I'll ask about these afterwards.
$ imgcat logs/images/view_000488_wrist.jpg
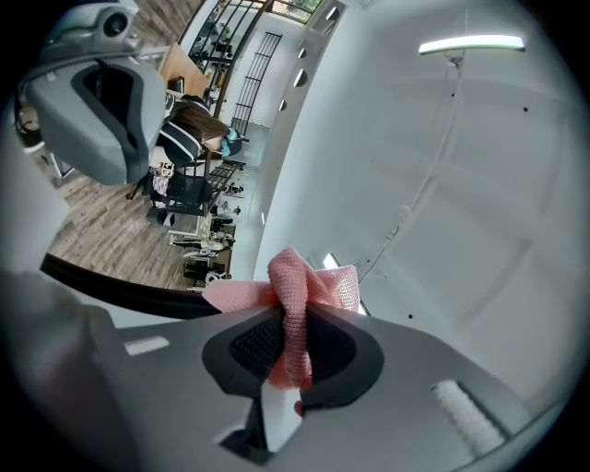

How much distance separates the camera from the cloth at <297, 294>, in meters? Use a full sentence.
The depth of the cloth at <297, 294> is 0.10 metres.
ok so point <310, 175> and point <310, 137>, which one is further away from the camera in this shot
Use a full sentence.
Seen from the camera, of point <310, 175> and point <310, 137> the further one is point <310, 175>.
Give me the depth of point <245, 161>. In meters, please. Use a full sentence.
The estimated depth of point <245, 161> from the camera is 6.60 metres.
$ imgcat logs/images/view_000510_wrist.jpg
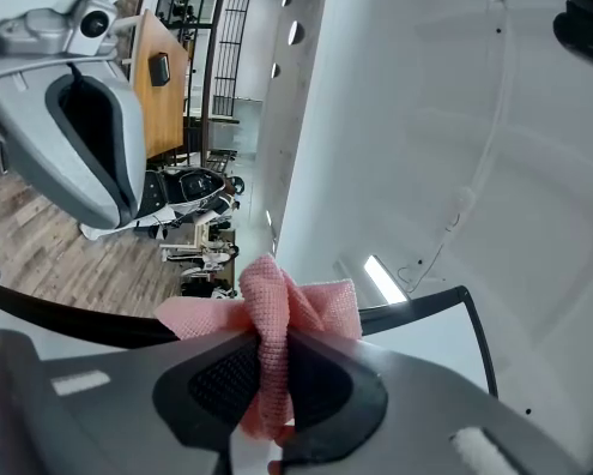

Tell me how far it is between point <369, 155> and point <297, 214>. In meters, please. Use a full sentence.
The distance from point <369, 155> to point <297, 214> is 1.41 metres.
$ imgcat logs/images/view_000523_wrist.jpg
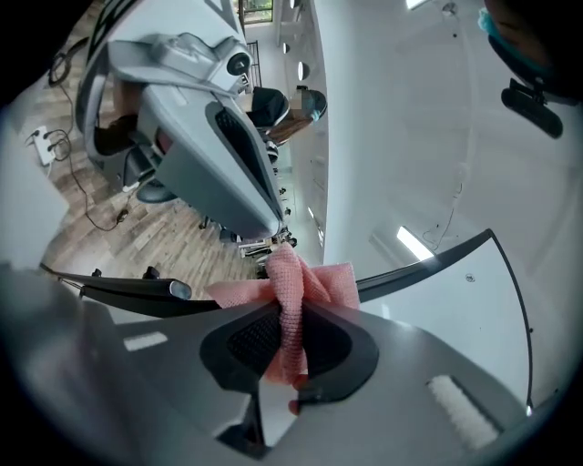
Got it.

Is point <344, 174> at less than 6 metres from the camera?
Yep
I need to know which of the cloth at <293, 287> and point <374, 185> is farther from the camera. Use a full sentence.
Between the cloth at <293, 287> and point <374, 185>, the object deeper in the scene is point <374, 185>.
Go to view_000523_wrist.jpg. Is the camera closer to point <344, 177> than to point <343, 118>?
Nope
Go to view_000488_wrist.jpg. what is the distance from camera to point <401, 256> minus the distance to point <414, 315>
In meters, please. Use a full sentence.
The depth gap between point <414, 315> and the farther point <401, 256> is 0.37 metres.
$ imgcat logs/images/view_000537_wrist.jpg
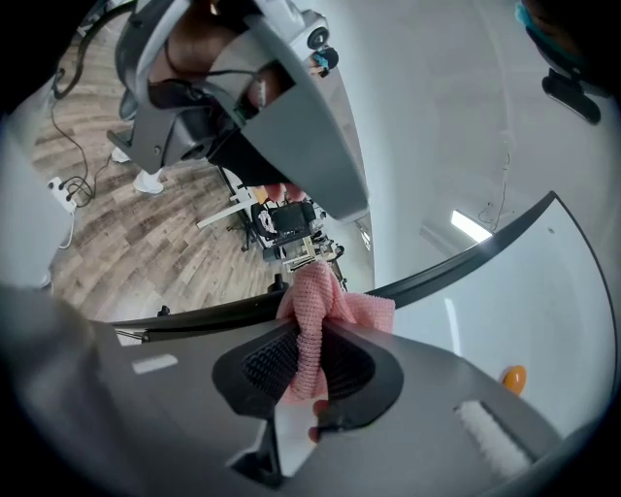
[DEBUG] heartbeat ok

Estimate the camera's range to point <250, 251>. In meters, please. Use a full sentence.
The depth of point <250, 251> is 2.15 metres.
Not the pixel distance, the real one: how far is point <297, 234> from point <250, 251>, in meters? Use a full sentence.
Point <297, 234> and point <250, 251> are 0.88 metres apart.
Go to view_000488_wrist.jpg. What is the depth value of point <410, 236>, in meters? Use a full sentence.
The camera depth at point <410, 236> is 1.58 metres.
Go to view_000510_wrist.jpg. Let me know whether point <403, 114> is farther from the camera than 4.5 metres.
Nope
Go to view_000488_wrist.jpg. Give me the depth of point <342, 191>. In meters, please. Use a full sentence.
Relative to the camera, point <342, 191> sits at a depth of 2.71 metres.
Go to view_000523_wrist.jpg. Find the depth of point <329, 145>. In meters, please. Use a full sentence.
The camera is separated from point <329, 145> by 1.99 metres.
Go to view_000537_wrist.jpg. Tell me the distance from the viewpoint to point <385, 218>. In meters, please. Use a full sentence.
The camera's distance to point <385, 218> comes out to 2.74 metres.
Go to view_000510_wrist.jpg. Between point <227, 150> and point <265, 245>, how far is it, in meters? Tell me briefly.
Straight-line distance, point <265, 245> to point <227, 150>: 4.15 metres.
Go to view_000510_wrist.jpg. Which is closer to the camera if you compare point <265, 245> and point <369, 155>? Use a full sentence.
In the comparison between point <265, 245> and point <369, 155>, the closer to the camera is point <369, 155>.
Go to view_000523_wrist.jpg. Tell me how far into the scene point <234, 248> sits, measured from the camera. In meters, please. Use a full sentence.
As far as I can tell, point <234, 248> is 2.98 metres from the camera.
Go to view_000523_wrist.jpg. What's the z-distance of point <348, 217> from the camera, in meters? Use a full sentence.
Point <348, 217> is at a depth of 2.91 metres.
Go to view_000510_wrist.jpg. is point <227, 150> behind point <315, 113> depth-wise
Yep
